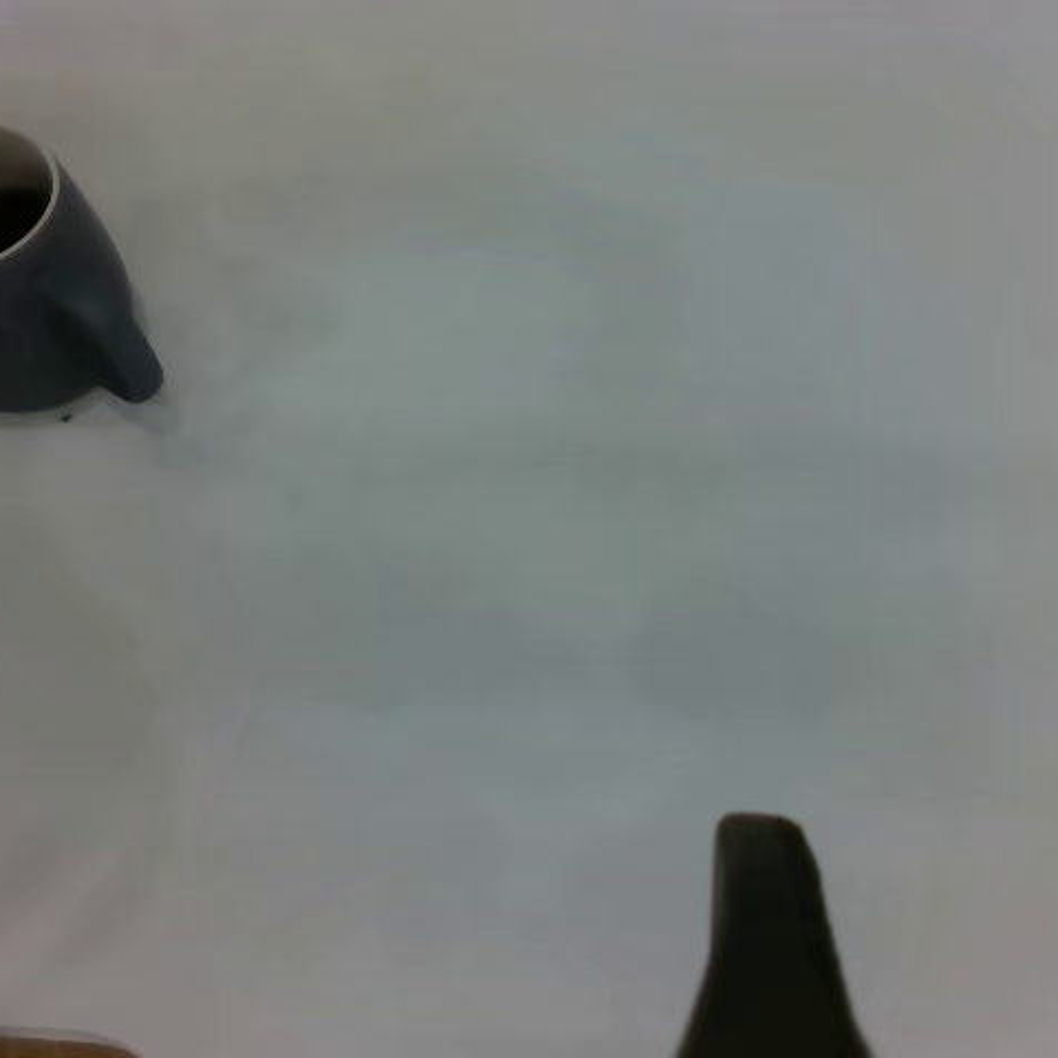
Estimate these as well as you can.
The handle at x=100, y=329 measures 3cm across.
